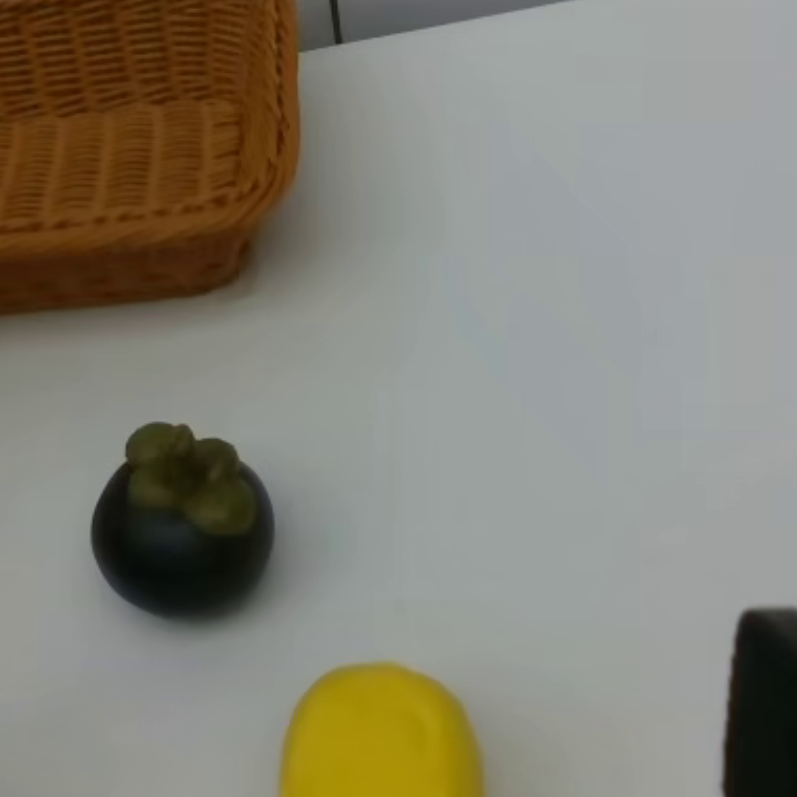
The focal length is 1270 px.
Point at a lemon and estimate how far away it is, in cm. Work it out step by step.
Location: (384, 766)
Edge pixels: (282, 761), (481, 761)
Size in the image = 481 - 282 = 199 px
Physical size: about 5.3 cm
Depth = focal length * physical size / size in the image = 1270 * 5.3 / 199 = 33.8 cm
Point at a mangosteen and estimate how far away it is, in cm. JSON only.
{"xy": [181, 525], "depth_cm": 41.0}
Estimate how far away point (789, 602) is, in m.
0.42
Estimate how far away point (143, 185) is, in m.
0.63
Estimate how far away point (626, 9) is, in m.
0.67
